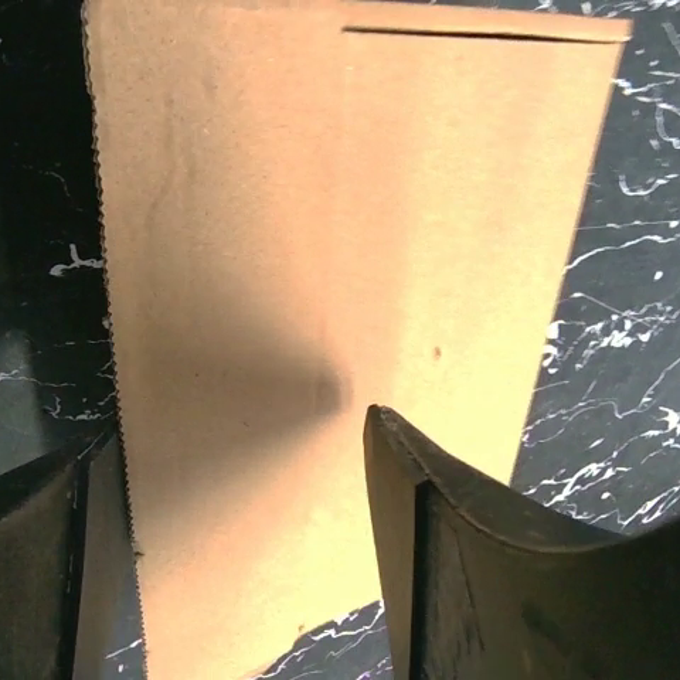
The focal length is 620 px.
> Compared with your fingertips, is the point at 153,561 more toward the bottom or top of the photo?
bottom
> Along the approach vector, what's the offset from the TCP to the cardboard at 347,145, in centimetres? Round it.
roughly 3cm
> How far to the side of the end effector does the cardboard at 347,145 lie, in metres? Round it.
0.02m to the right
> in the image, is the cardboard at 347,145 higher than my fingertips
yes
